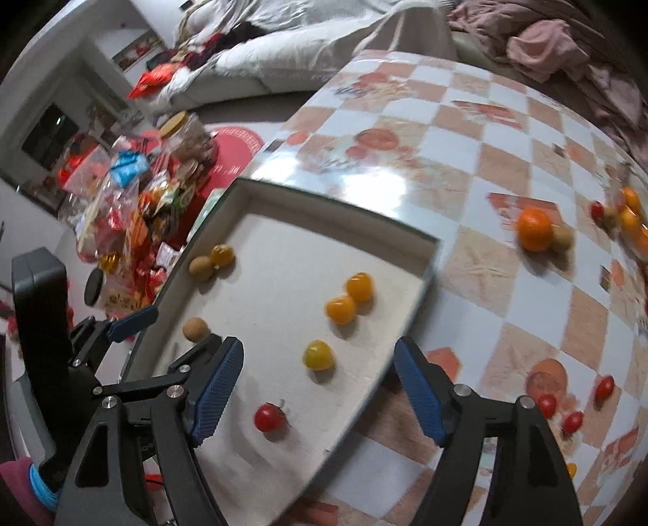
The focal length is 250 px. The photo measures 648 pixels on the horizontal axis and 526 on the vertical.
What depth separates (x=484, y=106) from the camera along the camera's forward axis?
228mm

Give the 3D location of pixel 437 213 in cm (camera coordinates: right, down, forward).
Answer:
(10.7, -5.7, 20.0)

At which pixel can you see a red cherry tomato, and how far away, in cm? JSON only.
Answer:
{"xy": [269, 418], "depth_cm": 15.7}

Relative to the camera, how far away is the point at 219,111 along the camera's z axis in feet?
4.961

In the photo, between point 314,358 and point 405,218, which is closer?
point 314,358

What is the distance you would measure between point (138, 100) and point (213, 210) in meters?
2.618

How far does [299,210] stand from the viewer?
23.7 centimetres

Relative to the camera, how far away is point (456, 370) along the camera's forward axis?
154 mm

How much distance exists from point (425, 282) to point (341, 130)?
224mm

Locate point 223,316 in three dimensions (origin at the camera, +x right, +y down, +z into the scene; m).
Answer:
(-0.088, 0.038, 0.220)

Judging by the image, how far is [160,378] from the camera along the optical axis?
121 millimetres

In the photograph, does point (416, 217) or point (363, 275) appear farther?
point (416, 217)

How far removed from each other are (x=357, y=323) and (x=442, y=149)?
0.676ft

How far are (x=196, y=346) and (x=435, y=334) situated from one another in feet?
0.570

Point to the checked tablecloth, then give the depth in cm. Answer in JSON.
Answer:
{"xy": [466, 134], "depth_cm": 22.0}

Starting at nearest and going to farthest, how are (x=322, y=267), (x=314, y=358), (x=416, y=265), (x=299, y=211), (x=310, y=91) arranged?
(x=314, y=358), (x=416, y=265), (x=322, y=267), (x=299, y=211), (x=310, y=91)

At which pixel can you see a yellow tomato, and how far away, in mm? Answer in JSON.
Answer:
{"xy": [319, 355], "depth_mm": 166}

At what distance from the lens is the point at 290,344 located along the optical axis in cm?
19.3

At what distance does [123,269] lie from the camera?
21.40 inches

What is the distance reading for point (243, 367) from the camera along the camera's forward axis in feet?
0.642
